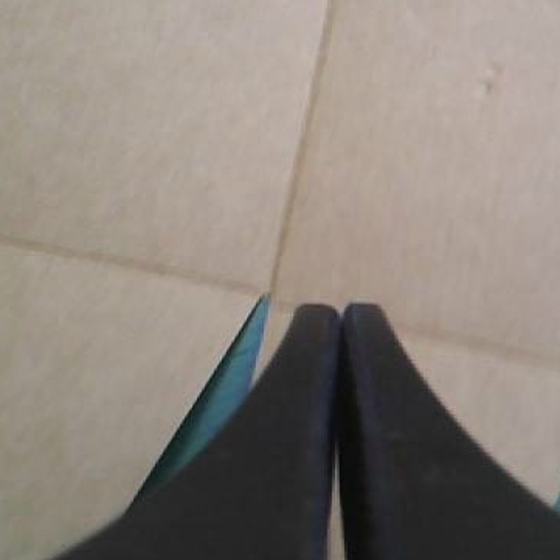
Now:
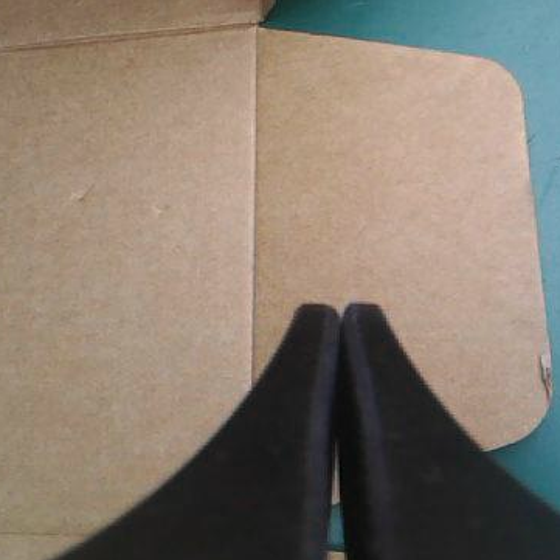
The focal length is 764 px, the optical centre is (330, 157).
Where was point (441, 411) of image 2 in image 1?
on the gripper
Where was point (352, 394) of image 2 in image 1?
on the gripper
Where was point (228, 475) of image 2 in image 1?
on the gripper
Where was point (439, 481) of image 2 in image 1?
on the gripper
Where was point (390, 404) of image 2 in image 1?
on the gripper
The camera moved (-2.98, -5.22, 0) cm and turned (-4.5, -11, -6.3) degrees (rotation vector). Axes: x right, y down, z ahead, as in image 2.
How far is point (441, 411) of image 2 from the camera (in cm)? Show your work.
In image 1: it moves with the camera, so can't triangulate
Depth by eye ≈ 8.8 cm
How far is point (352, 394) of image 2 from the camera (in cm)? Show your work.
In image 1: it moves with the camera, so can't triangulate
Depth by eye ≈ 9.3 cm
